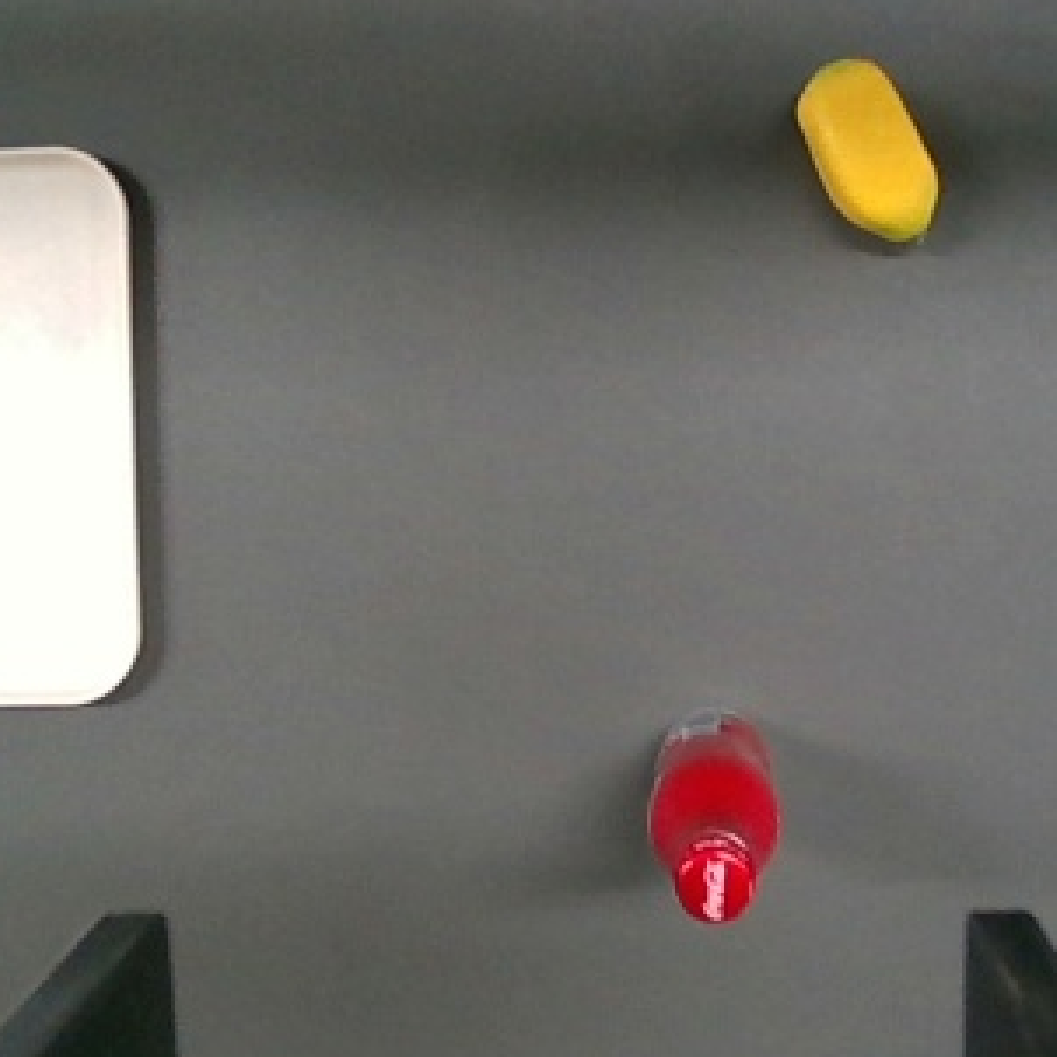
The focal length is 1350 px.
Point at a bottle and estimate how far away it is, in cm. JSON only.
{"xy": [712, 813], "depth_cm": 49.7}
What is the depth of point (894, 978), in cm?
63.8
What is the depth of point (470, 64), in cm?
64.2
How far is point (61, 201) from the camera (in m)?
0.648
